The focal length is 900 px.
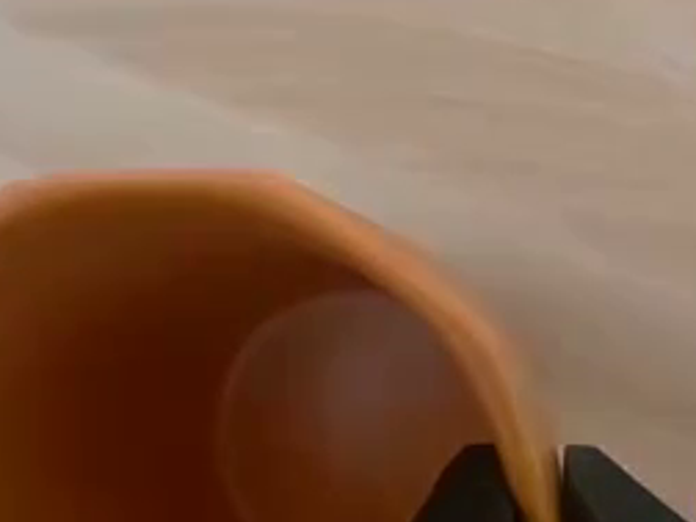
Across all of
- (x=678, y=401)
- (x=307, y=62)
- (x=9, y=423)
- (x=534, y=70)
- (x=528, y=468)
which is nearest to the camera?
(x=528, y=468)

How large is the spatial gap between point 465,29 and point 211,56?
0.07 meters

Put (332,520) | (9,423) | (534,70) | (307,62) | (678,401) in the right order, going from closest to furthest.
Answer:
(9,423) → (332,520) → (678,401) → (534,70) → (307,62)

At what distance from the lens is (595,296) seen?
0.20 metres

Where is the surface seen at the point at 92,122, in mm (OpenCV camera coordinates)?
(-69, -38, 264)

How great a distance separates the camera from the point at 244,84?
9.49 inches

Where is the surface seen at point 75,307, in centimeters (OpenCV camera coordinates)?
(-3.8, 0.7, 13.5)

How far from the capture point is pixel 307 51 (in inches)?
9.11

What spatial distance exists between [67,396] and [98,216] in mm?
39

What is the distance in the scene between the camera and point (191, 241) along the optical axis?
0.13m

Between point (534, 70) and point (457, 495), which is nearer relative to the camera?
point (457, 495)

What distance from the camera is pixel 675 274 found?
0.19 meters

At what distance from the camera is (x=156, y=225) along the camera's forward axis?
123 mm

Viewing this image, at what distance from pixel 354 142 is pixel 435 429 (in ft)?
0.31

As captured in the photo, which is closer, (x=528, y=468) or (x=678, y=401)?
(x=528, y=468)

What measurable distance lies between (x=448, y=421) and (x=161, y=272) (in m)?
0.05

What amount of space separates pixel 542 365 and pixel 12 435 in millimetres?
114

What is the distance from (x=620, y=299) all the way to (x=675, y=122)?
0.135 ft

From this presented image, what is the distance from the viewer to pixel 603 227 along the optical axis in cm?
19.8

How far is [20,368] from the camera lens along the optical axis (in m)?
0.13

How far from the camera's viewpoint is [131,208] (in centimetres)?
11.6

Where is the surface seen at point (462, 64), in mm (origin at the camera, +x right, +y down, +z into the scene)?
(28, -46, 215)
